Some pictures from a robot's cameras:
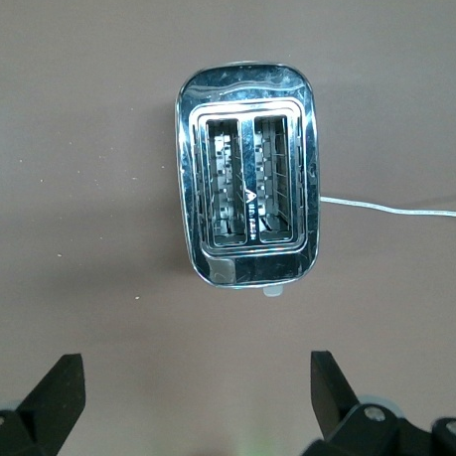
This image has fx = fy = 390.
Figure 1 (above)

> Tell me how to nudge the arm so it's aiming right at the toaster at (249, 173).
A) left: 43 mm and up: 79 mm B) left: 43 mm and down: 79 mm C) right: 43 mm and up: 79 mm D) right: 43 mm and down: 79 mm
C
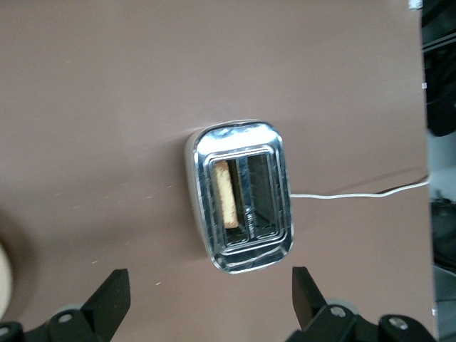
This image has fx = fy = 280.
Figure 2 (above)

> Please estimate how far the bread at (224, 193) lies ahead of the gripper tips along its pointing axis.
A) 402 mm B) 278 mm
B
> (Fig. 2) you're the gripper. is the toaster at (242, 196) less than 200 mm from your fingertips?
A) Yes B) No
B
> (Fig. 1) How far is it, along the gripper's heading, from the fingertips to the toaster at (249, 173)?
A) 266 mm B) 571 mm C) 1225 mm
A
